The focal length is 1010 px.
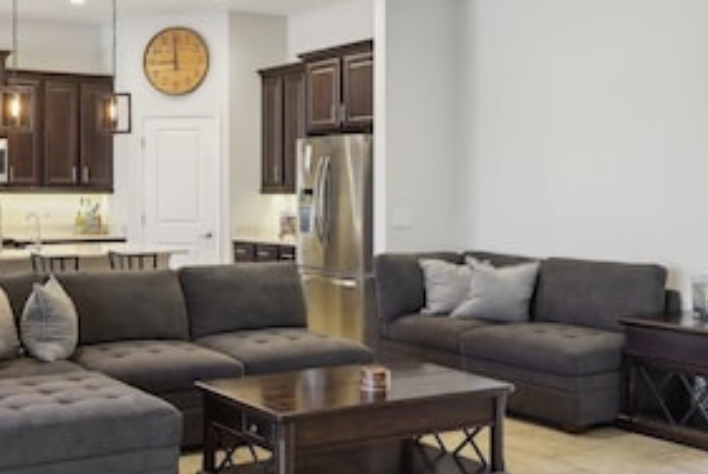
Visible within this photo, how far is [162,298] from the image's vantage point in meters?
5.50

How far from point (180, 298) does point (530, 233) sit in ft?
8.57

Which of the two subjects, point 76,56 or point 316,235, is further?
point 76,56

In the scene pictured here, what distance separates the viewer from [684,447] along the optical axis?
5554 mm

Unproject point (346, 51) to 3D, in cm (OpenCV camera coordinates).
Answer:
(-6, -143, 781)

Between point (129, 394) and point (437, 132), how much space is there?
399 cm

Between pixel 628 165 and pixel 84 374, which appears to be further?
pixel 628 165

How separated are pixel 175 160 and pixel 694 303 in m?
4.80

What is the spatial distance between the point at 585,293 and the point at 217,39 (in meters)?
4.26

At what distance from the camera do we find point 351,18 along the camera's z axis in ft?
28.6

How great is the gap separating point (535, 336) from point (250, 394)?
221 centimetres

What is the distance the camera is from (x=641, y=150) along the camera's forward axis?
6389 millimetres

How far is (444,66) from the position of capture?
744 cm

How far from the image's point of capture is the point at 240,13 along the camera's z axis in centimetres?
898

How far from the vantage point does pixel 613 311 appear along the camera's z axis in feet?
20.2

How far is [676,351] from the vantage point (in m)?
5.65

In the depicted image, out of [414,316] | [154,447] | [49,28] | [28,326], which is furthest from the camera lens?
[49,28]

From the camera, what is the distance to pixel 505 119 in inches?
284

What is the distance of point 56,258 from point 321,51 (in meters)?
2.88

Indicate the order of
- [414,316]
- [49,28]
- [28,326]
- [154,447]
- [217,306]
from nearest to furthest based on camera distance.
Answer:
[154,447] < [28,326] < [217,306] < [414,316] < [49,28]

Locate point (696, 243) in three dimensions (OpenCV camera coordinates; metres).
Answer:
(1.90, 0.02, 6.12)

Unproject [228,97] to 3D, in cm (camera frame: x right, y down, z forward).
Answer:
(-113, -125, 896)

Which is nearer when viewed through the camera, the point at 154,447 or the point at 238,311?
the point at 154,447
